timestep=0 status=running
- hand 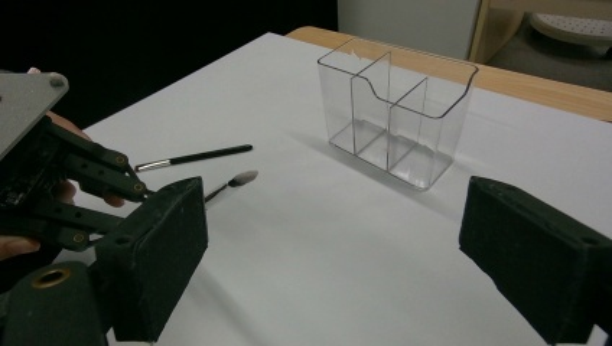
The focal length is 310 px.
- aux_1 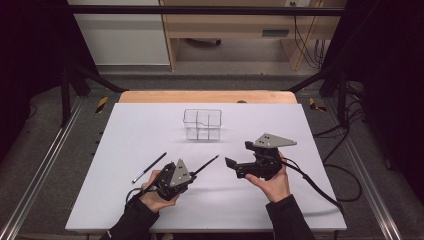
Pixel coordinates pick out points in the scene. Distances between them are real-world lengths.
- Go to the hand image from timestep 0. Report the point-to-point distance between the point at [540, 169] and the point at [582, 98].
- 17.4 cm
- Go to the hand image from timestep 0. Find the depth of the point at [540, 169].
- 29.5 cm
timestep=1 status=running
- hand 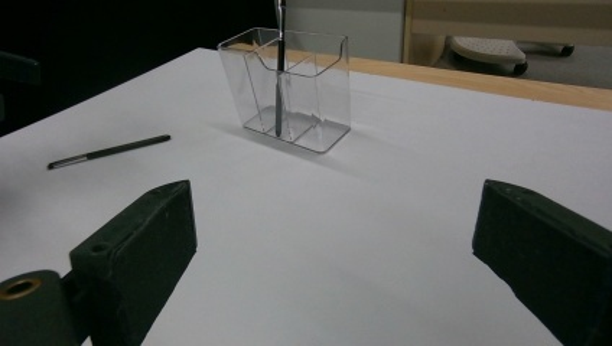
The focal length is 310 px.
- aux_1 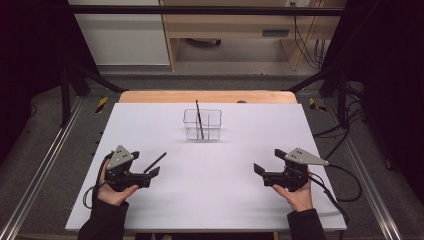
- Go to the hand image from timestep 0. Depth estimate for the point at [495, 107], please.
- 36.6 cm
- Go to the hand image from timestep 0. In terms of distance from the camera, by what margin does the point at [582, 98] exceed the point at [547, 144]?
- 7.0 cm
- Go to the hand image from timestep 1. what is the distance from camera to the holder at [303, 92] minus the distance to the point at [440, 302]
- 9.3 cm
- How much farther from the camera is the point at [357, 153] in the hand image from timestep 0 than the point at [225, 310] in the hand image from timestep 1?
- 12.6 cm
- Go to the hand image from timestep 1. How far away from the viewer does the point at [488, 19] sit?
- 121.6 cm
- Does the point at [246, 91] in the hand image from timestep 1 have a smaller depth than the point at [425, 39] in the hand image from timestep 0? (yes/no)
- yes
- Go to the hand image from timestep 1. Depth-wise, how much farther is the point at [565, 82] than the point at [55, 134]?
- 106.1 cm
